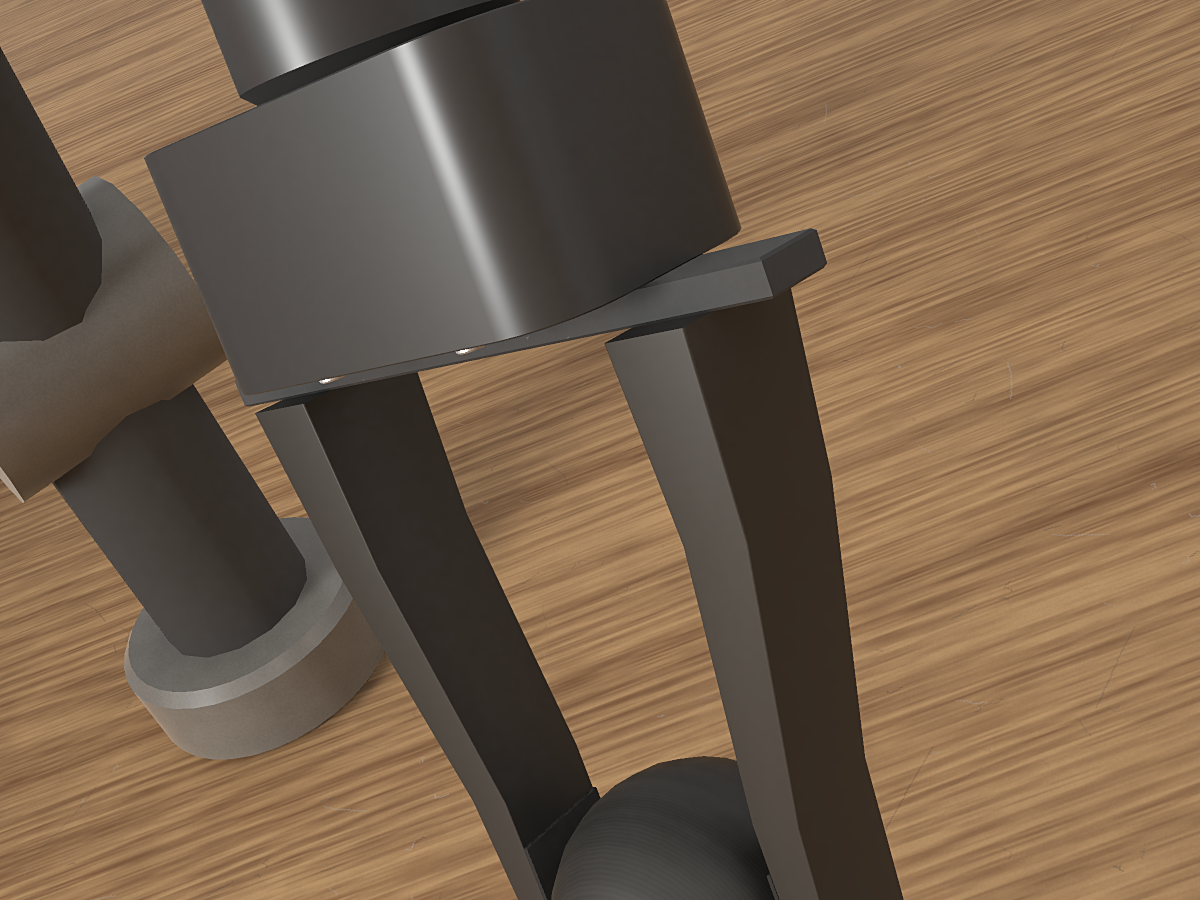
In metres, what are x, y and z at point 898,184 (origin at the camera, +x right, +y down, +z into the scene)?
(0.132, -0.117, 0.683)

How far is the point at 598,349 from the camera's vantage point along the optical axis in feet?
2.181

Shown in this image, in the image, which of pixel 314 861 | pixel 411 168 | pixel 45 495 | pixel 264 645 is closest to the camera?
pixel 411 168

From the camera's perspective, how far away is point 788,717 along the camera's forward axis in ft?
0.778

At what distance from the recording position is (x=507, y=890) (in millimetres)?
454

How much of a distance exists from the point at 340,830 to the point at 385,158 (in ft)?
1.077

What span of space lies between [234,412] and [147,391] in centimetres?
26.2

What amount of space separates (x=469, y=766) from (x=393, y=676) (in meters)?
0.260

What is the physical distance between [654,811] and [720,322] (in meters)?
0.095

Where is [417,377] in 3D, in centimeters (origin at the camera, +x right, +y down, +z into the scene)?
(-3.5, -1.4, 29.3)

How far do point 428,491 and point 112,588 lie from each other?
40.5 centimetres

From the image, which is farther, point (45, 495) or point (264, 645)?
point (45, 495)

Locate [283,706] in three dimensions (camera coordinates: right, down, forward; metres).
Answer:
(-0.108, 0.087, 0.524)

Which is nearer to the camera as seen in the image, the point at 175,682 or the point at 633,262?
the point at 633,262

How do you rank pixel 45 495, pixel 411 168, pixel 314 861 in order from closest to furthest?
pixel 411 168, pixel 314 861, pixel 45 495

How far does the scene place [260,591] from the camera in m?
0.527

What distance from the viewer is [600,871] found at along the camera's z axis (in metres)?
0.266

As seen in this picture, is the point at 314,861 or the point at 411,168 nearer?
the point at 411,168

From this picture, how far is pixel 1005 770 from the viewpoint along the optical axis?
0.425 m

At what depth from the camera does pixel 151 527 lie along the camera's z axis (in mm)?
497

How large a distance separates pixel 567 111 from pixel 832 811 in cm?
11.9

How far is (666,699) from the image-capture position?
1.610 feet

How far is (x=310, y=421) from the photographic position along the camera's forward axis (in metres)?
0.275
